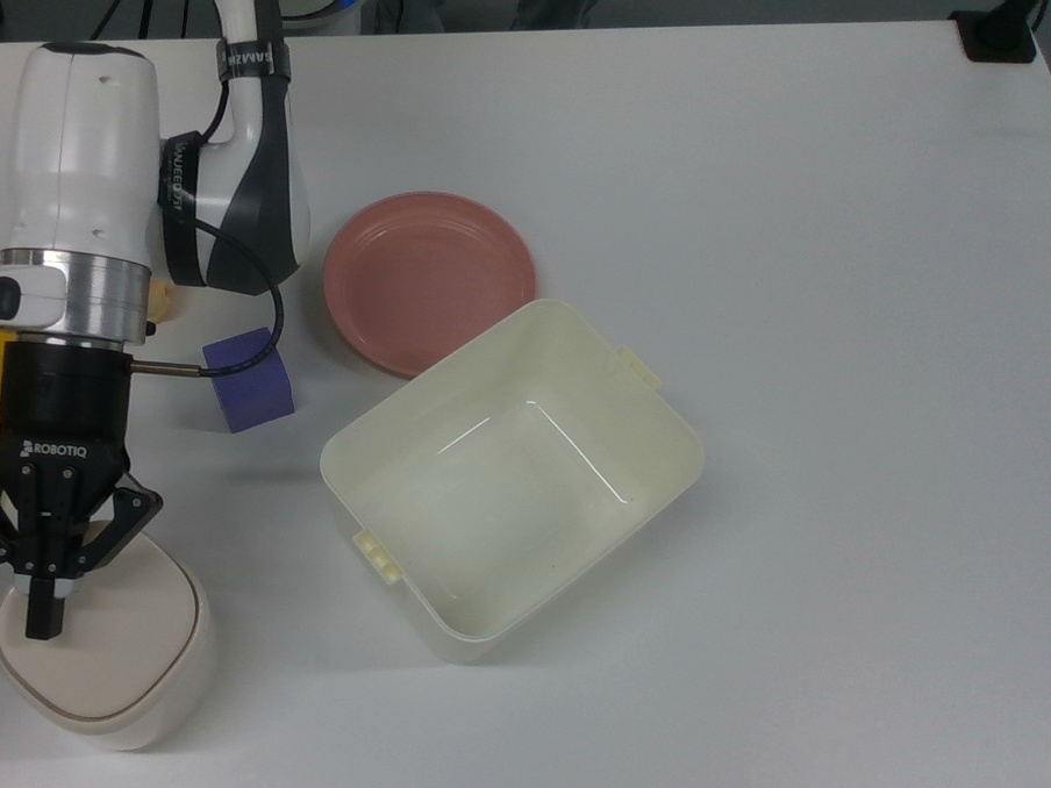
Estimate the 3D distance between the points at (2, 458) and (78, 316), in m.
0.104
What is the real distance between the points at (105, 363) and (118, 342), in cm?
2.2
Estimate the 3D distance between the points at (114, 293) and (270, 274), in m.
0.134
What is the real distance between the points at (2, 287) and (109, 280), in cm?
6.0
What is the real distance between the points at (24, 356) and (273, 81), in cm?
24.4
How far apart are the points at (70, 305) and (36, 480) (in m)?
0.108
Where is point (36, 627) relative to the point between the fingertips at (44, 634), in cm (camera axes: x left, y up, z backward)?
0.2, 0.6, 0.9
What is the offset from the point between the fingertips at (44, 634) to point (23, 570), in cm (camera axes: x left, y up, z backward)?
0.9, 4.0, 1.0
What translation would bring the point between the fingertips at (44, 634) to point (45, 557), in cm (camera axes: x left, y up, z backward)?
0.1, 4.6, -0.4
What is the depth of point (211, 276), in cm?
70.7
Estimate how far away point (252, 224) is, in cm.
67.8
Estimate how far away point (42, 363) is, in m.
0.597
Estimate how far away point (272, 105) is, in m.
0.683
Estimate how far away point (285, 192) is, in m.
0.688
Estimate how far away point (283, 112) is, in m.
0.698
